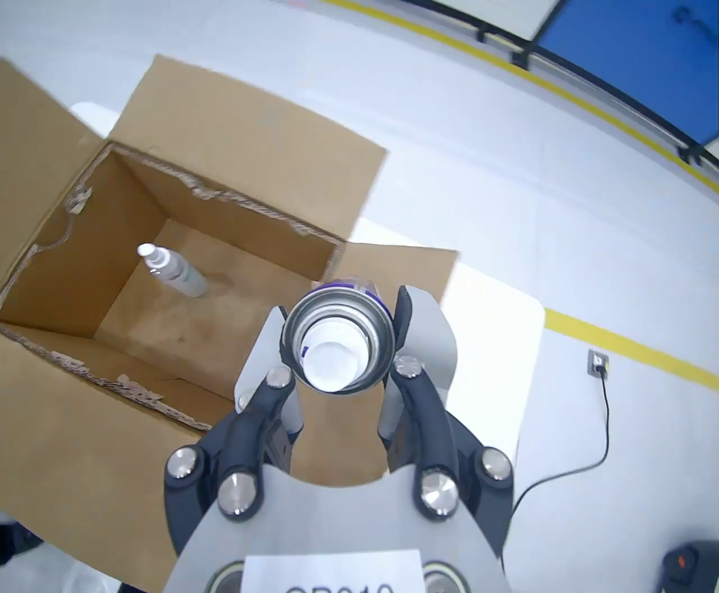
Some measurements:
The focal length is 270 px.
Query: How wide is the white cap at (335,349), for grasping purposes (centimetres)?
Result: 2.3
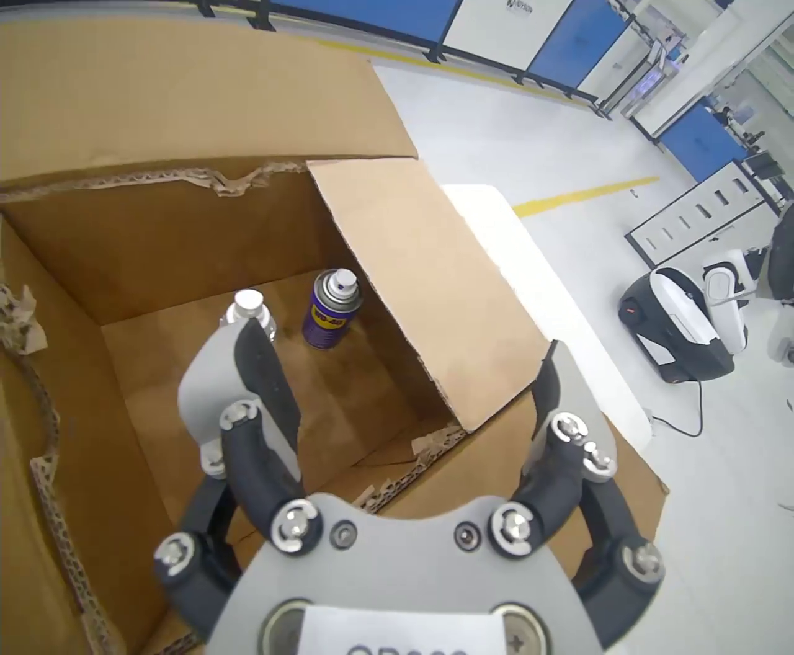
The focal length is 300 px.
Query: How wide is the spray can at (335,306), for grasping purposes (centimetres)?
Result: 4.1
